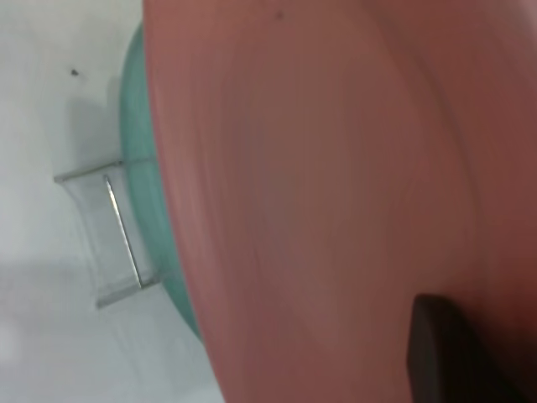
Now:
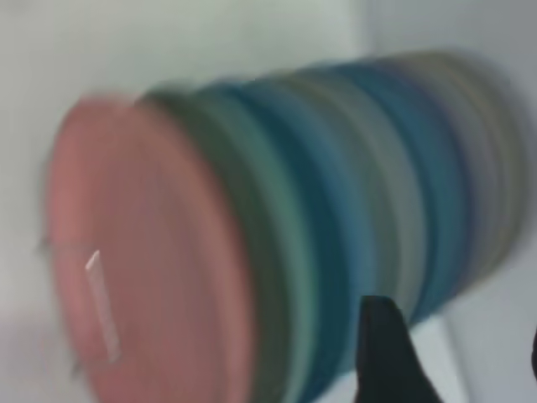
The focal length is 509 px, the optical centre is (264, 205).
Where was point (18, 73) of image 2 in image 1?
out of view
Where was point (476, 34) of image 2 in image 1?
out of view
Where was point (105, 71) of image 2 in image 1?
out of view
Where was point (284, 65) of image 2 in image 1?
out of view
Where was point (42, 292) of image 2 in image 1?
[59, 222]
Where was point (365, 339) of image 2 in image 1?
on the gripper
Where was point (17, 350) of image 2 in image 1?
[33, 282]
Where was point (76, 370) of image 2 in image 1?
[97, 305]
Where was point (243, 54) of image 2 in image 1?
out of view
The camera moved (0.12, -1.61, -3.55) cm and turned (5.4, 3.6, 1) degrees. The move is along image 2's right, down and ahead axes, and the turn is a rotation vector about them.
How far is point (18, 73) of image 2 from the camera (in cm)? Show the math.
In image 1: out of view, so can't triangulate
Depth ≈ 36.6 cm
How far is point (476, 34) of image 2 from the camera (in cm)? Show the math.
In image 1: out of view, so can't triangulate
Depth ≈ 43.6 cm
